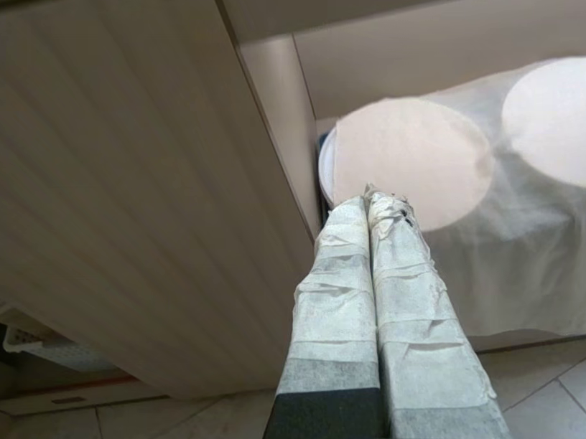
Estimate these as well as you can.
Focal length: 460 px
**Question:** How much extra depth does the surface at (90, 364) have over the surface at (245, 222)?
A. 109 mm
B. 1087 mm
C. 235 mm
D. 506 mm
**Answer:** D

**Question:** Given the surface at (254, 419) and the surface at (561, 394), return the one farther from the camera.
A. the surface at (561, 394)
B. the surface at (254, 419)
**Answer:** B

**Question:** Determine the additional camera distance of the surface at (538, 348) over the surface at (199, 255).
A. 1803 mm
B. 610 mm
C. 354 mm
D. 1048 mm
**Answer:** C

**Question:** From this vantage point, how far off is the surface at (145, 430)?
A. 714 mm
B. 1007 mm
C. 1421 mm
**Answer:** B

